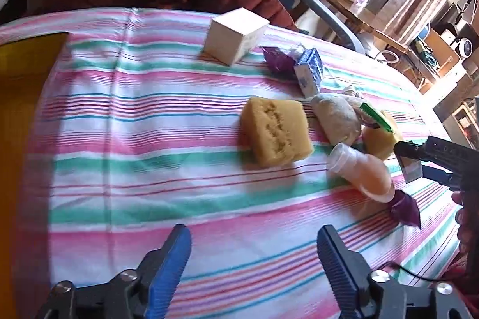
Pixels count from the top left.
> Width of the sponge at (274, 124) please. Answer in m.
Best guess: 0.063 meters.
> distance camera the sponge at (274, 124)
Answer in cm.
22.7 centimeters.
